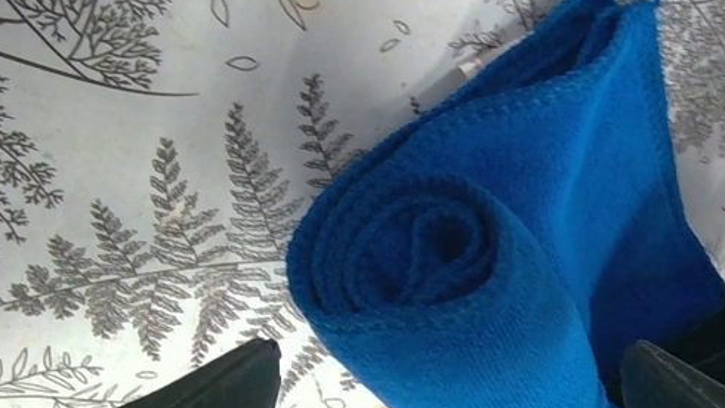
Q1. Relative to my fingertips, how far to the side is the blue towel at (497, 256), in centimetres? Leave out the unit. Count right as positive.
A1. +1.2

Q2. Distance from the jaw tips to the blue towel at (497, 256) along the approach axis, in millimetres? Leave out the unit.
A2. 20

